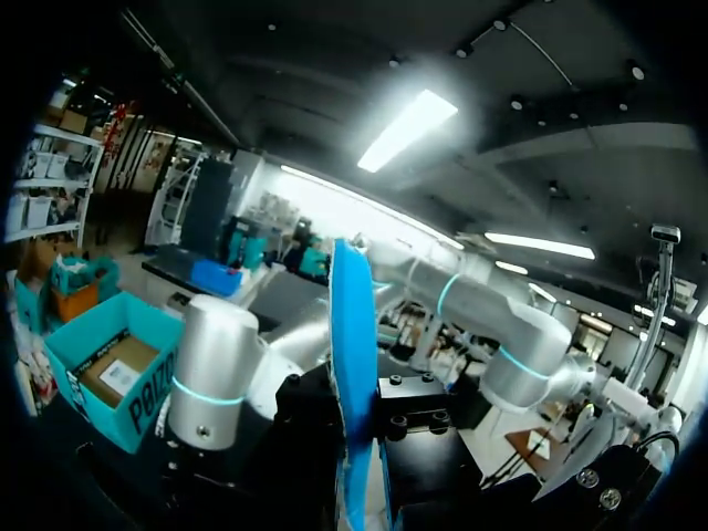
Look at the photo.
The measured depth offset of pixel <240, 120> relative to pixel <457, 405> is 1.52 meters.
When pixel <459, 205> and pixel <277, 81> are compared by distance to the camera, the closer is pixel <277, 81>.
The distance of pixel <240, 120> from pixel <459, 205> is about 4.61 meters.
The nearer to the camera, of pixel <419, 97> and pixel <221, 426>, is pixel <221, 426>.
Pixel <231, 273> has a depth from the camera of 1.32 meters.
